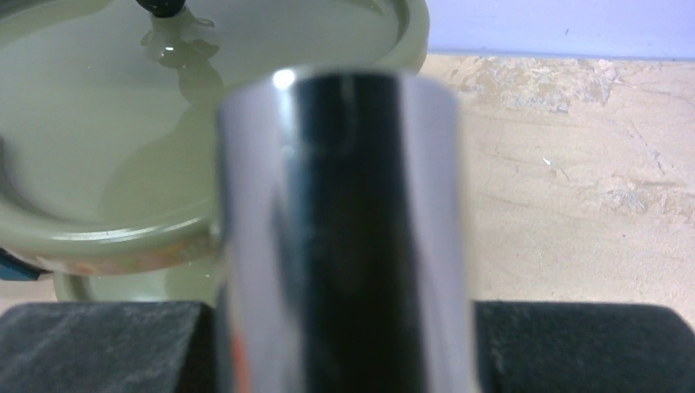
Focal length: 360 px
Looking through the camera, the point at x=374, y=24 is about 18cm away.
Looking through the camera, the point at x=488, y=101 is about 33cm away.
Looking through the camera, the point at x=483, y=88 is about 34cm away.
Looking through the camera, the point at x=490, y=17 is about 38cm away.
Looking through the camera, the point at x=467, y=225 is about 25cm away.
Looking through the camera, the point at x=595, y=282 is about 23cm away.
